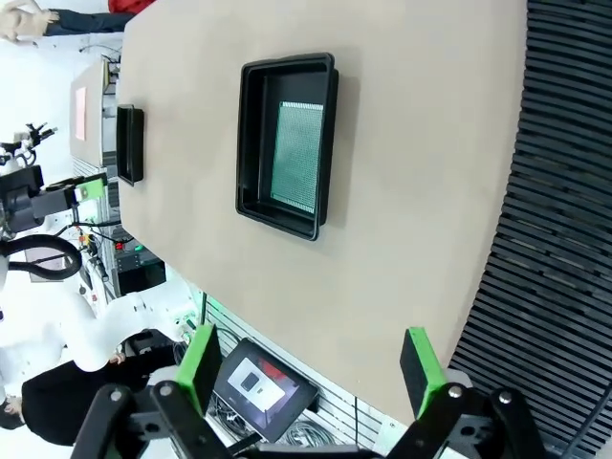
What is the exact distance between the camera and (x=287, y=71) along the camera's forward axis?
356 millimetres

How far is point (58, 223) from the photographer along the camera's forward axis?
1588 millimetres

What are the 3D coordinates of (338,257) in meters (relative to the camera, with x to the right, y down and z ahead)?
(0.037, 0.020, 0.374)

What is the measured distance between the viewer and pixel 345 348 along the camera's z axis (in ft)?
1.282

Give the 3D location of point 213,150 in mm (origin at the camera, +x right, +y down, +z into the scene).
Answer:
(-140, -136, 503)

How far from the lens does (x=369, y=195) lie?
0.330m

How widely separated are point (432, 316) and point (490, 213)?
0.112 meters

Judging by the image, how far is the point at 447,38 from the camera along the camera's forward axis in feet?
0.782

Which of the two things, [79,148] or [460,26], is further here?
[79,148]

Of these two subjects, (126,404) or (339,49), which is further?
(339,49)

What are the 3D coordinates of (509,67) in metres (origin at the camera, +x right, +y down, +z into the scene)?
(0.160, -0.135, 0.210)

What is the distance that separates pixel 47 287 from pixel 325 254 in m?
3.270

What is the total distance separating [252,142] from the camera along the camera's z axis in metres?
0.411

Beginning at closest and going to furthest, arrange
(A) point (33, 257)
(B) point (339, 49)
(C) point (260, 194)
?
(B) point (339, 49), (C) point (260, 194), (A) point (33, 257)

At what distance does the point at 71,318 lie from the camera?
0.730 metres

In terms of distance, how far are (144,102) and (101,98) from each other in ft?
3.553

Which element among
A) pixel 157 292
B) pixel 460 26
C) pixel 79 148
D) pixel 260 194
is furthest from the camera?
pixel 79 148

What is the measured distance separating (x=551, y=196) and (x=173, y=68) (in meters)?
0.625

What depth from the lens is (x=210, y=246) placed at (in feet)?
1.839

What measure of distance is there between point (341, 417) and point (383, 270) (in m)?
0.432

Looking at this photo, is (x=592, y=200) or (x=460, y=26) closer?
(x=592, y=200)

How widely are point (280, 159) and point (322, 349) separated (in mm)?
243

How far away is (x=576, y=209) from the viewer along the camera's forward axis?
0.597 ft
